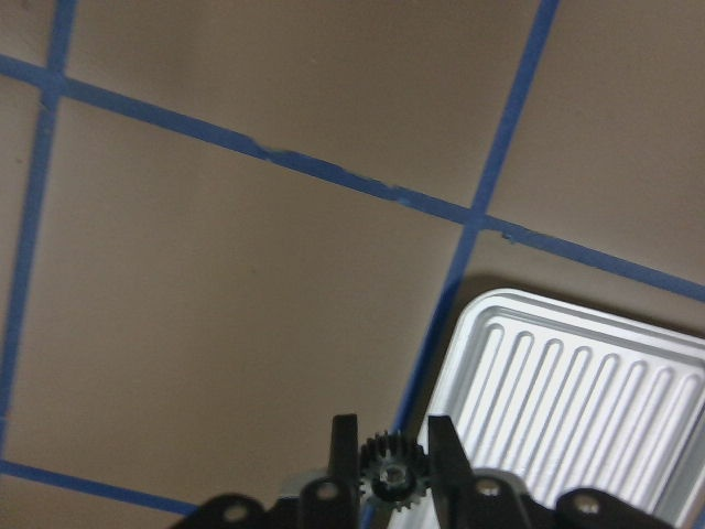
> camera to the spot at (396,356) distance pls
I'd estimate 316 mm.
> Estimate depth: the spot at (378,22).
Estimated at 267 mm.
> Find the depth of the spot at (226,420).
Depth: 321 mm.
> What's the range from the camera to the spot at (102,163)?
The spot at (102,163) sits about 278 mm away.
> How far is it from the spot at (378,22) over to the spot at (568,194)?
It's about 144 mm.
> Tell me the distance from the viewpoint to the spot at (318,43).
The depth is 268 mm.
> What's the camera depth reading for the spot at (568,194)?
Estimated at 296 mm.
